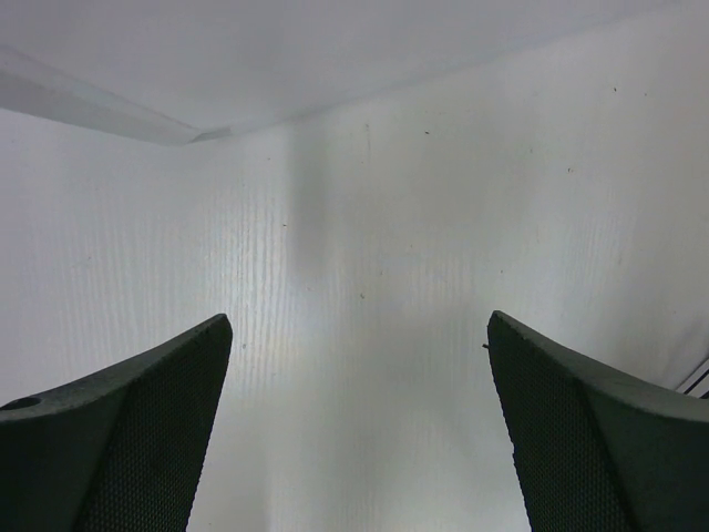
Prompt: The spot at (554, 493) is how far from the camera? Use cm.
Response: Around 9.7 centimeters.

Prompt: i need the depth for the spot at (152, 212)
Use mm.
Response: Around 267 millimeters.

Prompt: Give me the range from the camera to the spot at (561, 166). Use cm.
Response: Around 28.1 centimeters.

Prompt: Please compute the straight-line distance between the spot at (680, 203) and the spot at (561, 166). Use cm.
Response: Around 9.0 centimeters.

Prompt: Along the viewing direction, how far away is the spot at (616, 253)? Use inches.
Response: Around 11.6 inches.

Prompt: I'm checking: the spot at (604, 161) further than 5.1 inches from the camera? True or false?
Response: True.

